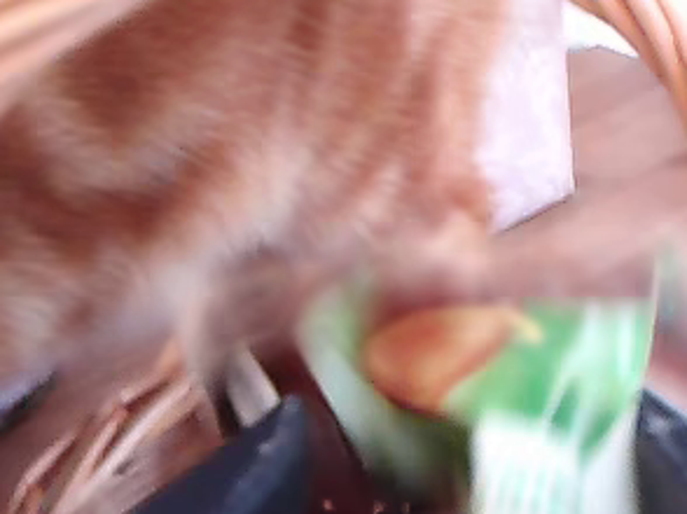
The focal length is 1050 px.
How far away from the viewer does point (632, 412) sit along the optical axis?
0.126m

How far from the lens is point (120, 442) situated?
10.68 inches

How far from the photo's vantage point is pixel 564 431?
122mm

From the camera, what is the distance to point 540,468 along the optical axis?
0.390 ft

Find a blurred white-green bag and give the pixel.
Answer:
(540, 372)

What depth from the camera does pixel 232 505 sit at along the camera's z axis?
0.105 metres

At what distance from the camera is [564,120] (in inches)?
20.45

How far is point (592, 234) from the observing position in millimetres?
517

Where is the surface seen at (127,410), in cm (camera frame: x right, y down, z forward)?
(-5.5, 3.9, 28.0)

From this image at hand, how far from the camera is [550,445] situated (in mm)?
121
